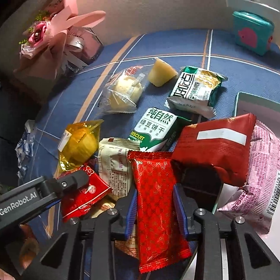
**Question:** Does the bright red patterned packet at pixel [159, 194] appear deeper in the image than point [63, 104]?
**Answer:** no

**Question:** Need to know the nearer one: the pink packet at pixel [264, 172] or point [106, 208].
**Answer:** pink packet at pixel [264, 172]

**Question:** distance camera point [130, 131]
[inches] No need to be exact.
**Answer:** 7

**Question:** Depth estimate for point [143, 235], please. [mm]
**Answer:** 84

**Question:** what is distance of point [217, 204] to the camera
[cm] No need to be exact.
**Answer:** 9

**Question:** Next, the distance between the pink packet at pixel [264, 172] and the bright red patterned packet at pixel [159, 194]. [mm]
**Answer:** 92

